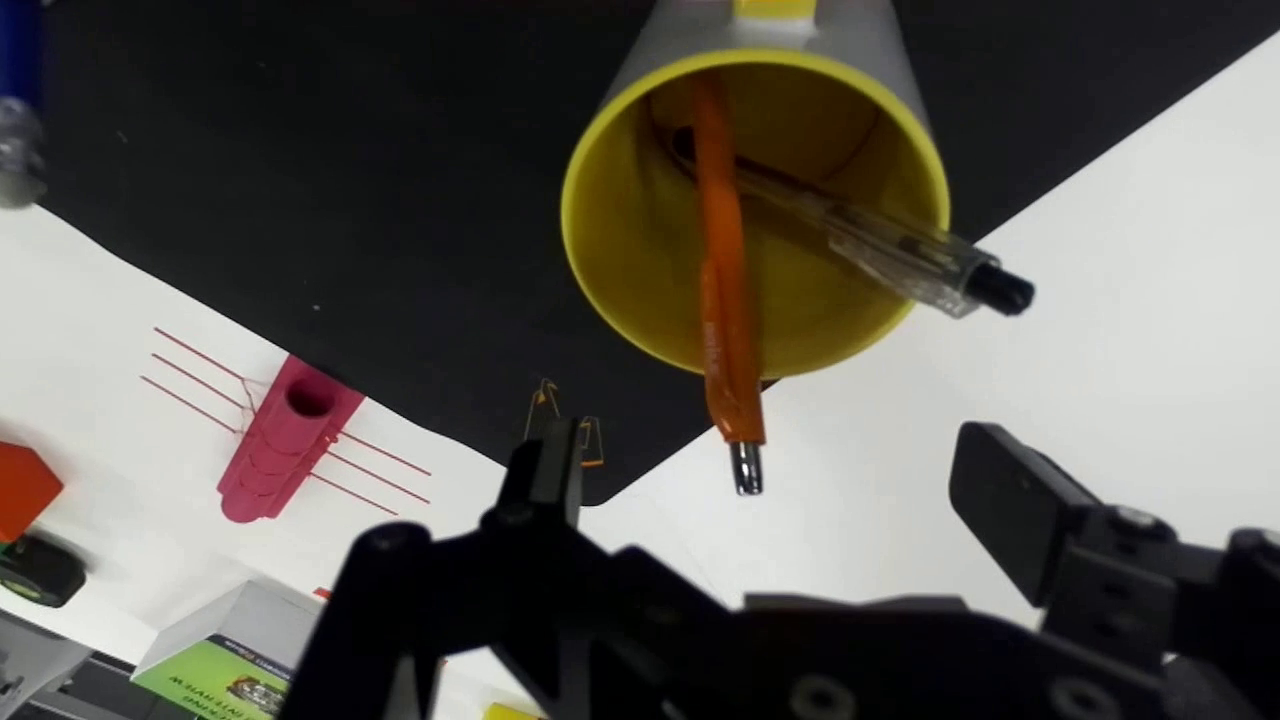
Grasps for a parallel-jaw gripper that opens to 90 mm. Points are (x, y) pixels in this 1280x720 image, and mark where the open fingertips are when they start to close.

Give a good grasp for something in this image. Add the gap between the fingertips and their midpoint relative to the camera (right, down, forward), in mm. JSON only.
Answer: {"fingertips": [[240, 429], [327, 472]], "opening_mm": 55, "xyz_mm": [-208, 56, 414]}

